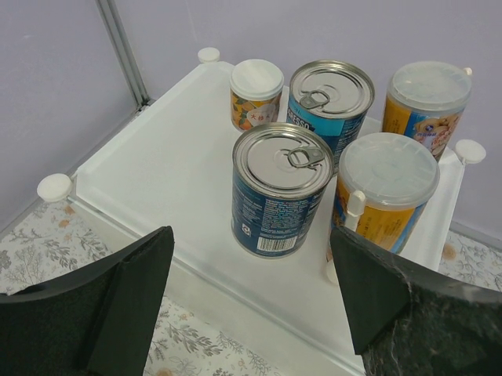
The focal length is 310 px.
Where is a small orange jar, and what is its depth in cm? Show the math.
Pixel: (256, 81)
Opposite edges: (230, 95), (280, 95)
Apparent span = 280 - 230 = 50 px
Actual span ~ 6.0 cm
Depth = focal length * actual span / apparent span = 310 * 6.0 / 50 = 37.2 cm
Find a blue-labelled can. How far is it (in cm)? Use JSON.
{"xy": [283, 162], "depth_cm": 26.1}
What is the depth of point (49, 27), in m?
0.616
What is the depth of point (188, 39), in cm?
66.8
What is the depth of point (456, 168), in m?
0.371
